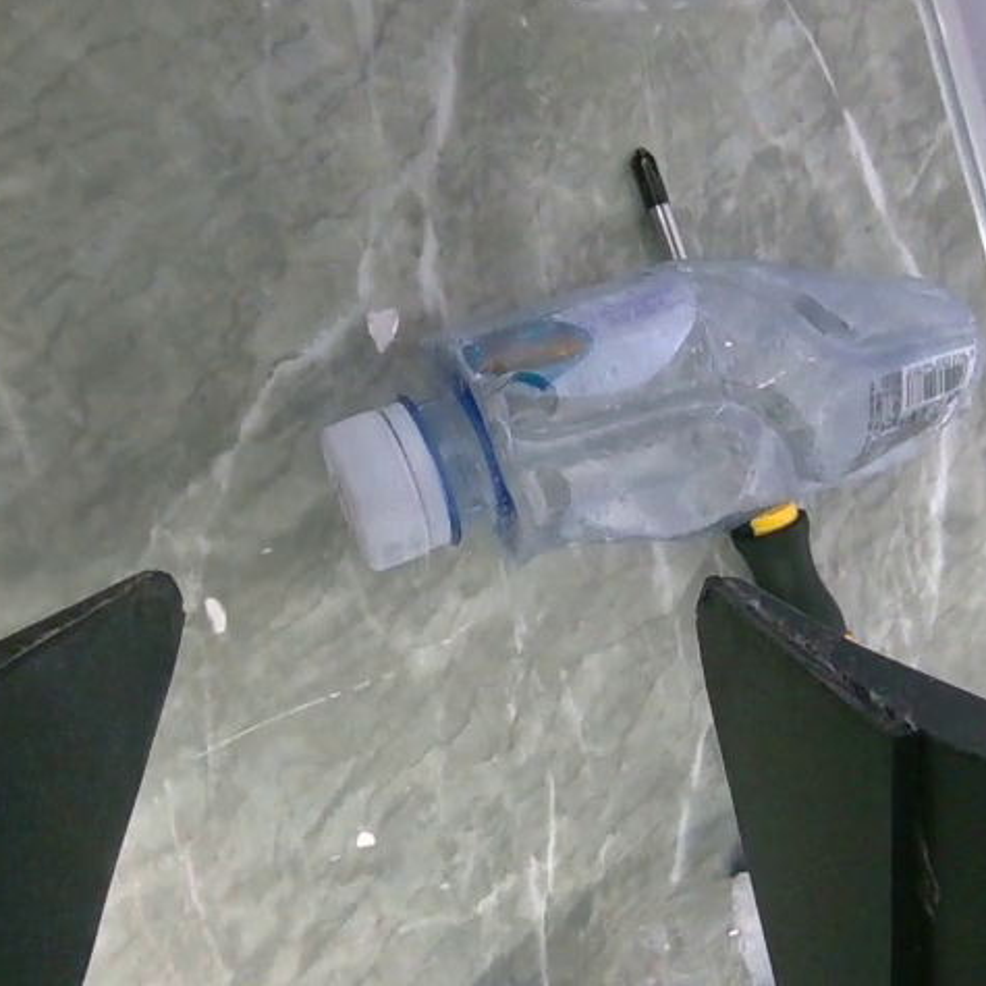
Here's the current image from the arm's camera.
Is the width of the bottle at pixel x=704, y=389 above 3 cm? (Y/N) Y
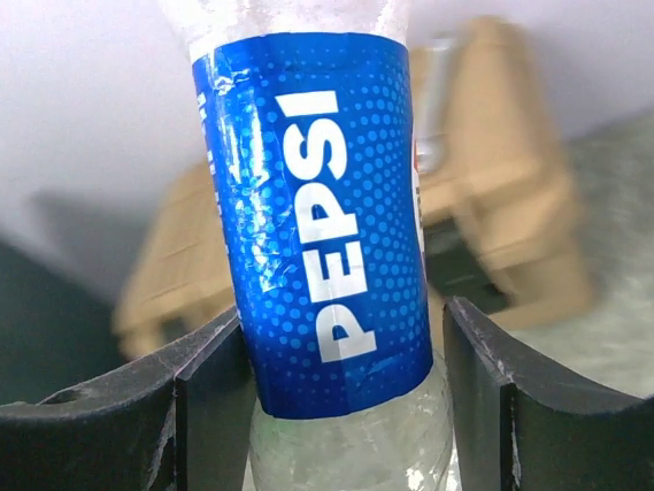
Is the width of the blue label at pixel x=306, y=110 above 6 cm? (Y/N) N
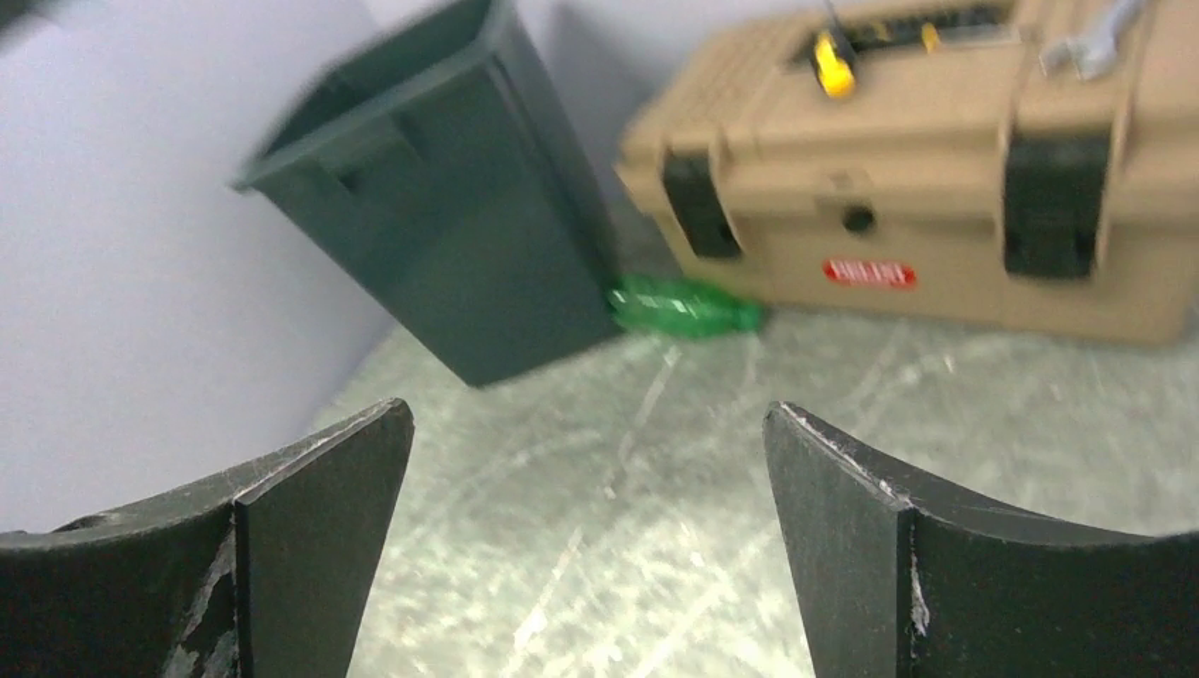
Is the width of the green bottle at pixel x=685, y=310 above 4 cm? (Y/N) Y
